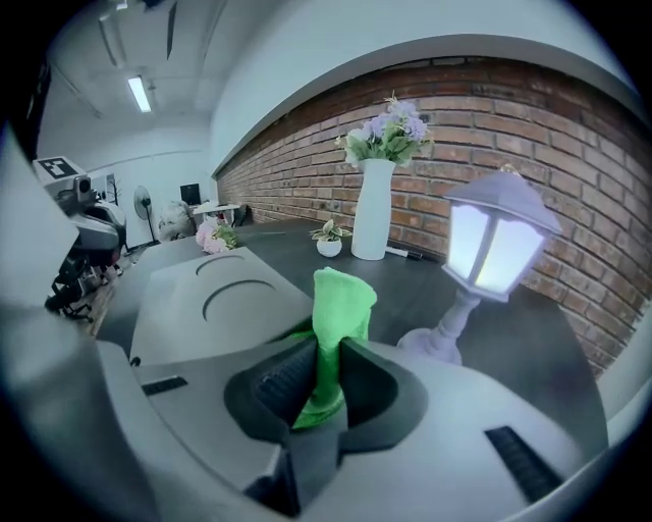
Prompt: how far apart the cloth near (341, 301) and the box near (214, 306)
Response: 13.1 centimeters

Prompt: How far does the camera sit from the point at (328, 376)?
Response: 9.5 centimeters

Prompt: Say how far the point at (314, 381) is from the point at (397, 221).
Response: 55.7 centimeters

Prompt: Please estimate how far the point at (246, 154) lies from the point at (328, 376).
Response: 202.0 centimeters

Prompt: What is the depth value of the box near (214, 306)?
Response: 13.4 centimeters

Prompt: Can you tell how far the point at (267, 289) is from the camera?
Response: 17.0 centimeters

